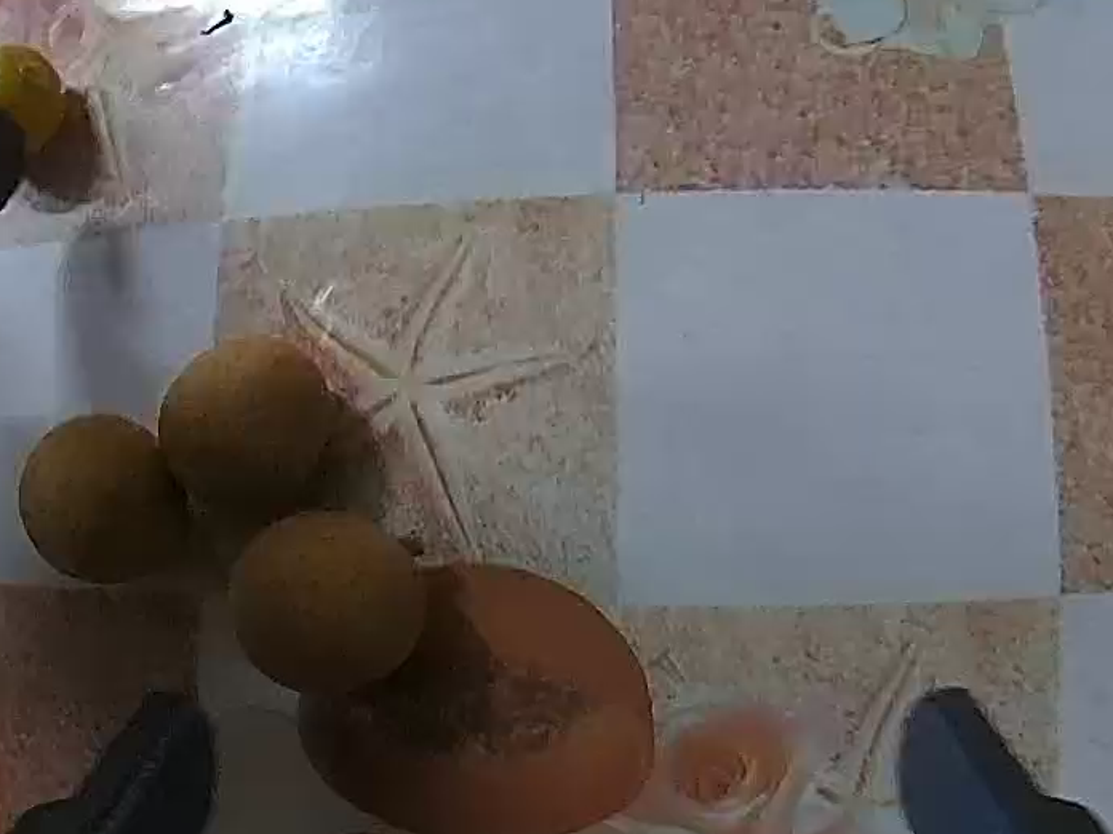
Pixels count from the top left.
Input: How about the brown fruit at (323,590), does it exceed 4.7 centimetres across?
Output: No
